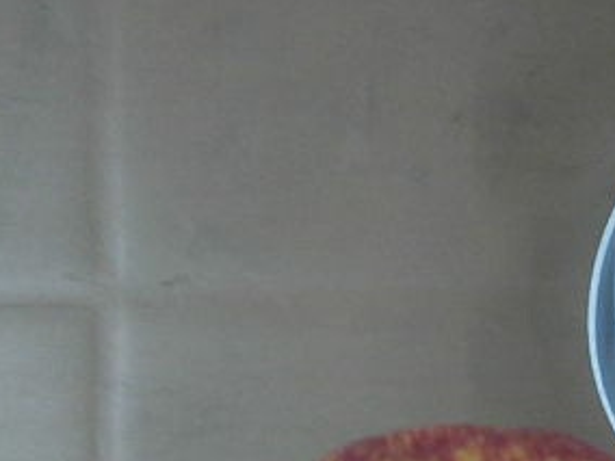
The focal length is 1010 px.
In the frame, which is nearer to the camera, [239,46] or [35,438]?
[239,46]

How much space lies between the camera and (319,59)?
35.5 cm

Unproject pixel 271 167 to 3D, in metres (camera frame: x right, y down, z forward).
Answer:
(-0.013, -0.022, 0.361)

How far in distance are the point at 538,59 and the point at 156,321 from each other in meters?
0.166

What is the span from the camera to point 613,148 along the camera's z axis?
0.356 metres

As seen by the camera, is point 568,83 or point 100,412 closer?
point 568,83

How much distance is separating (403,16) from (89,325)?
158mm

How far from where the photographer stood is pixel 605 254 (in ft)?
1.118

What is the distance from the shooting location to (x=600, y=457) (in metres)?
0.140

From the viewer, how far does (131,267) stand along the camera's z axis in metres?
0.369

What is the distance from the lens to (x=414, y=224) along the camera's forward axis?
1.190ft

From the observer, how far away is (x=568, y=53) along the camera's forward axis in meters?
0.351

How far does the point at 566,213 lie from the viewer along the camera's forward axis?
0.360m

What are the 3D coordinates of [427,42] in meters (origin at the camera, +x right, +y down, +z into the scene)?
(0.042, -0.066, 0.352)

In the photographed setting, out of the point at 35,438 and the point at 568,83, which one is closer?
the point at 568,83

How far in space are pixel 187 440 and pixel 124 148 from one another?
0.360 ft

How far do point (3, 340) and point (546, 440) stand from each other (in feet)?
0.902

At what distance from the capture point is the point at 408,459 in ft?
0.430

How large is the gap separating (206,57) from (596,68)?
13.8 centimetres

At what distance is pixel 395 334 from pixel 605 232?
0.086m

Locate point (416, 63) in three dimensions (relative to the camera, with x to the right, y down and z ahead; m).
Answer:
(0.039, -0.059, 0.354)
